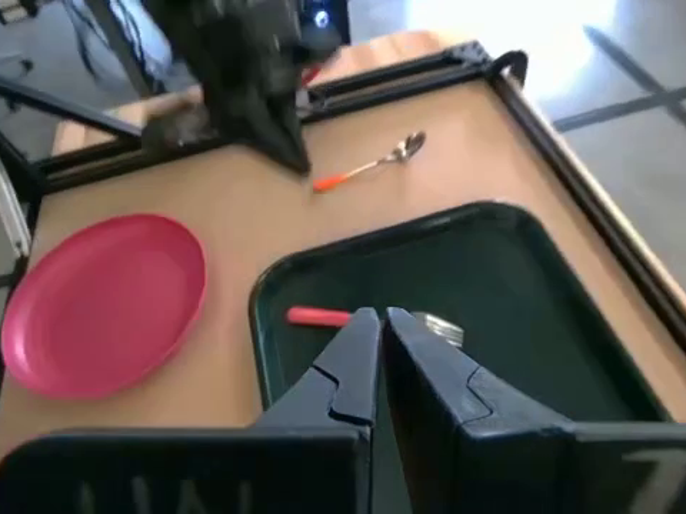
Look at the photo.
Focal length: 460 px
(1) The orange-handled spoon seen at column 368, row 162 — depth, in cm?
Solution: Approx. 71.9 cm
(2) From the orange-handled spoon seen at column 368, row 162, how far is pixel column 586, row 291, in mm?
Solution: Approx. 367 mm
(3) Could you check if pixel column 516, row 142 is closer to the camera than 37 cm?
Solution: No
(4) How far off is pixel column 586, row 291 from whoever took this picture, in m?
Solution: Approx. 0.488 m
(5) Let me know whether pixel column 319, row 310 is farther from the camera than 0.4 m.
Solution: Yes
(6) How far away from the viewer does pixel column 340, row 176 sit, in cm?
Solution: Approx. 70.2 cm
